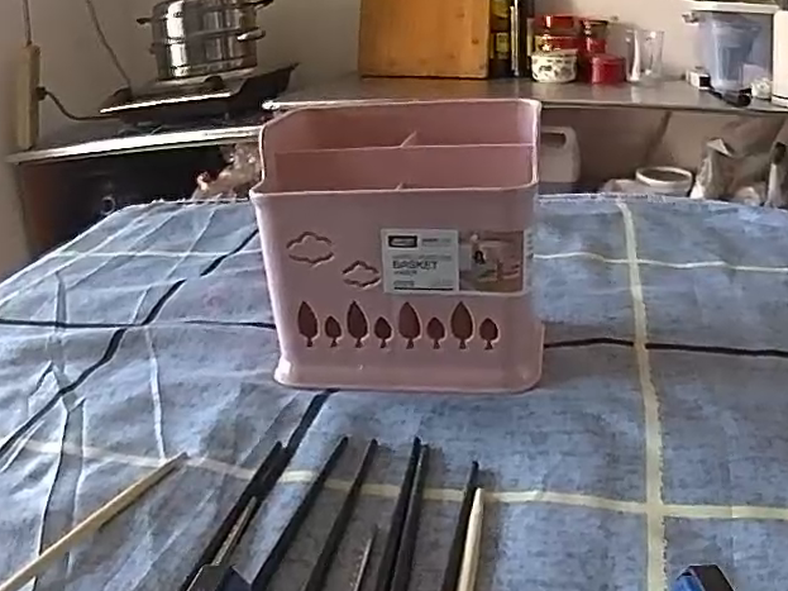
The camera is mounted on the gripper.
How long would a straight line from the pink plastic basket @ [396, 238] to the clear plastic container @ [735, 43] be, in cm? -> 131.9 centimeters
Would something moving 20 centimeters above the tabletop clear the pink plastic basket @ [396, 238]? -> Yep
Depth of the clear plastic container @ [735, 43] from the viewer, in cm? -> 138.8 centimeters
